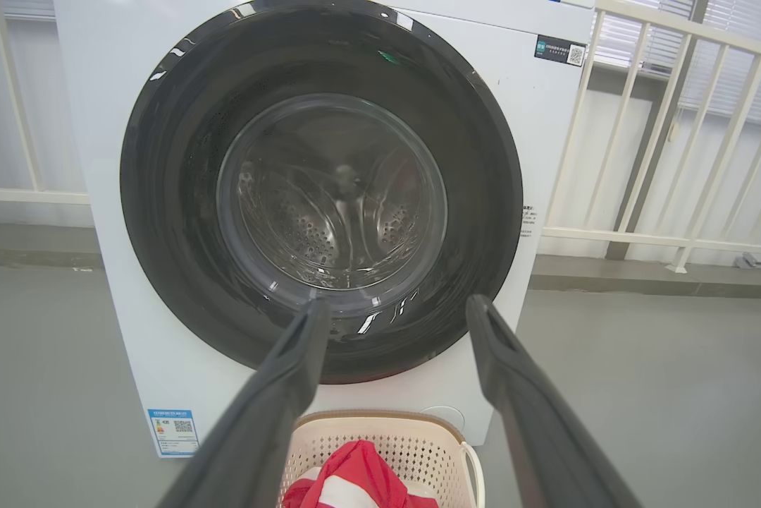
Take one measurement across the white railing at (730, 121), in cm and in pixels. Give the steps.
True size ≈ 92.2 cm
Opposite edges: (701, 248), (750, 40)
Apparent size = √((750 - 701)² + (248 - 40)²) = 214 px
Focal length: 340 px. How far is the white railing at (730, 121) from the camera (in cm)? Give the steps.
Distance from the camera = focal length · true size / apparent size = 340 · 92.2 / 214 = 146.5 cm
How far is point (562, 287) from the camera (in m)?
1.476
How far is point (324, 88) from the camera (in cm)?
39.0
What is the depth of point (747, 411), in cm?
85.3
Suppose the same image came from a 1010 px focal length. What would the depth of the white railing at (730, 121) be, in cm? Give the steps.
Distance from the camera = focal length · true size / apparent size = 1010 · 92.2 / 214 = 435.1 cm
